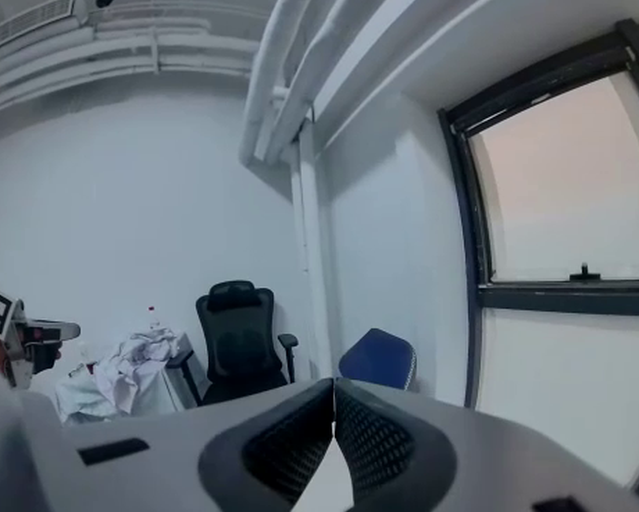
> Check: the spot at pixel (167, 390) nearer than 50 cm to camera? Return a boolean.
False
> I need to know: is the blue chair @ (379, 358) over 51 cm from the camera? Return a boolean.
True
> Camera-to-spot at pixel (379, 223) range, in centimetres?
93 cm
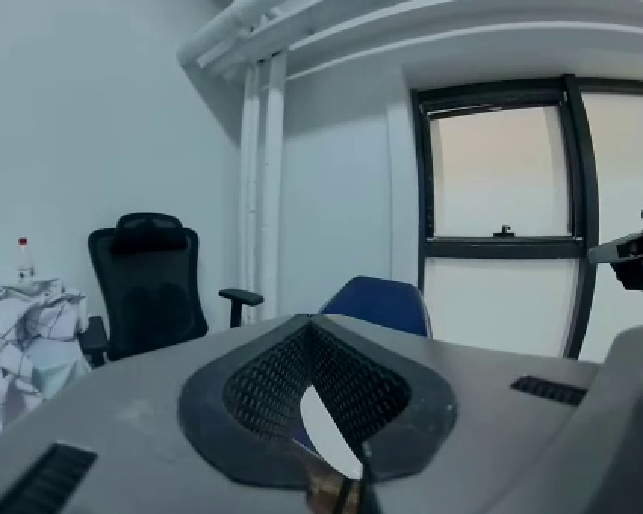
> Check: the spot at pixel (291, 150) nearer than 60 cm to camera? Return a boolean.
False
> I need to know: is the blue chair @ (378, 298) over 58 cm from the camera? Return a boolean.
True
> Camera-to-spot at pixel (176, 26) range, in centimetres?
72 cm
